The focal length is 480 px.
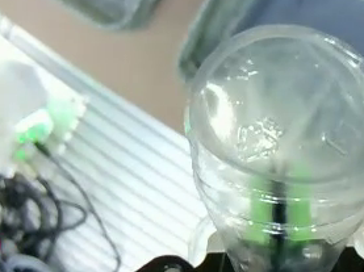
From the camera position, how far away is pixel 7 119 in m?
0.754

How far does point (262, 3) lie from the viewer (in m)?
0.561

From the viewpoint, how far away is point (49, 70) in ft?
2.730

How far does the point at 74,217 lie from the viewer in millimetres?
903

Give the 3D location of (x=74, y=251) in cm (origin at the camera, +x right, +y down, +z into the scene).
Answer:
(-21.9, 23.2, 93.4)

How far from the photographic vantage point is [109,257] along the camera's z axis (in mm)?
913

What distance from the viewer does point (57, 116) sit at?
845mm

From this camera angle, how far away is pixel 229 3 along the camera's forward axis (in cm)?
56.2

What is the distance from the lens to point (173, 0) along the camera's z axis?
596 millimetres

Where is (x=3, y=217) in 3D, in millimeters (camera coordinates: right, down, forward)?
(-368, 171, 934)

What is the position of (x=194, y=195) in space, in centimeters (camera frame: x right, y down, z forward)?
(1.8, 10.2, 82.4)

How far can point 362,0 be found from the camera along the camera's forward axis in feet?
1.735

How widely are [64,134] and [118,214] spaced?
6.85 inches
